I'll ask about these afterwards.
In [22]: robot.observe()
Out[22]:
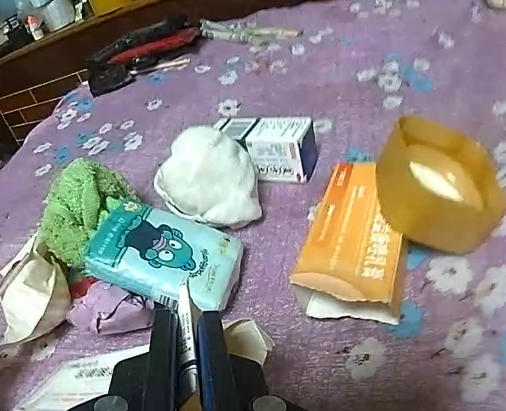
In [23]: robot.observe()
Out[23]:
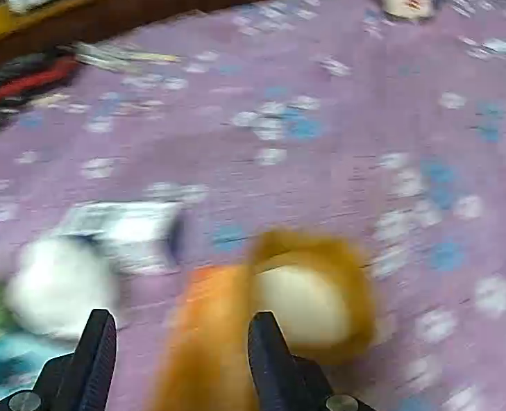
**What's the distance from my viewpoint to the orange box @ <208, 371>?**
18.9 cm.

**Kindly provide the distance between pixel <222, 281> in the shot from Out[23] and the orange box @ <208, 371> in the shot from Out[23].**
5.5 cm.

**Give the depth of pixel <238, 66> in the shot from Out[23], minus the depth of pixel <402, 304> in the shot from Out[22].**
29.7 cm.

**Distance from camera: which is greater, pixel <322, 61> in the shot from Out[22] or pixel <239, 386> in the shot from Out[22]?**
Pixel <322, 61> in the shot from Out[22].

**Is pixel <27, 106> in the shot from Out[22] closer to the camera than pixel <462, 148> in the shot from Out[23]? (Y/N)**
N.

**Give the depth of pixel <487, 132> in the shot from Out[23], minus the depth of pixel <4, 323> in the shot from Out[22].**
6.0 cm.

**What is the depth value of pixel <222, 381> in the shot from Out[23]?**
18.5 cm.

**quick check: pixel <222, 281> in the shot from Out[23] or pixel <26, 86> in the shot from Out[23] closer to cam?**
Pixel <222, 281> in the shot from Out[23].

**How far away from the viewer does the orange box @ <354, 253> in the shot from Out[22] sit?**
19.6 cm.

